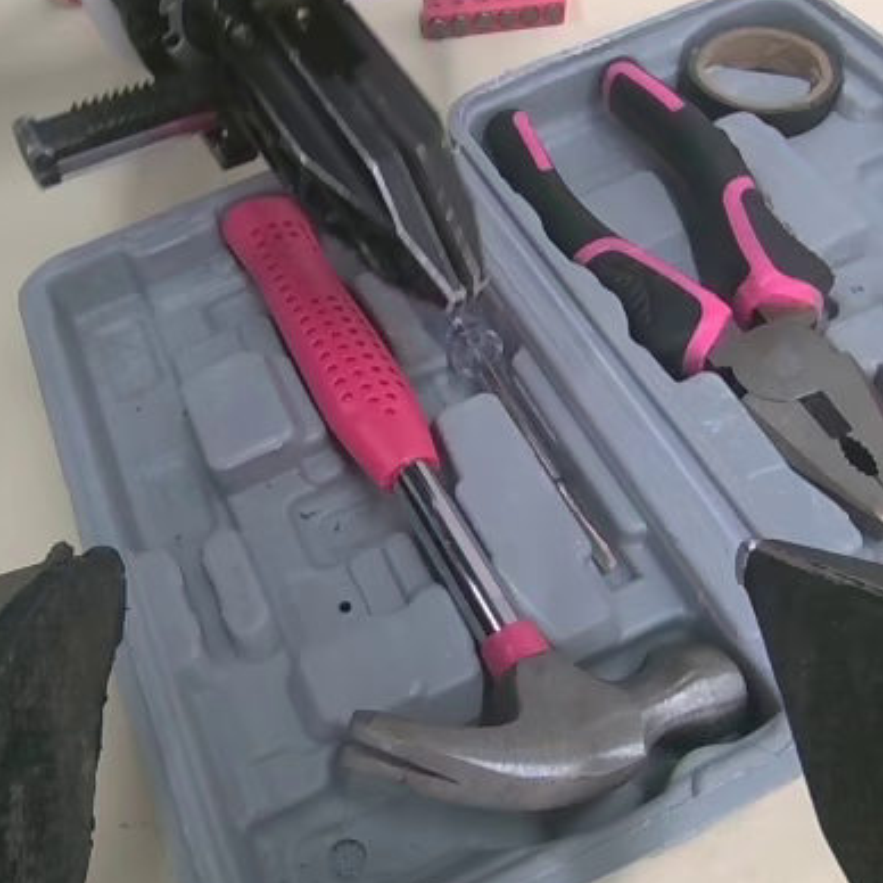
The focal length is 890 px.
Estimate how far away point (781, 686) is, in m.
0.094
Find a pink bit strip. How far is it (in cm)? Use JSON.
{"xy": [715, 322], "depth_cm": 20.0}
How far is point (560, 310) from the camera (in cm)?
20.9
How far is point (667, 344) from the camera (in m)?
0.201
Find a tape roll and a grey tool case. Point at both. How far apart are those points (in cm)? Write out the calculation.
Tape roll: pixel (733, 71), depth ≈ 25.6 cm
Grey tool case: pixel (290, 611), depth ≈ 18.5 cm
Difference in the image plane ≈ 19.1 cm
Depth difference = 25.6 - 18.5 = 7.1 cm
Distance = √(difference in the image plane² + depth difference²) = √(19.1² + 7.1²) = 20.4 cm
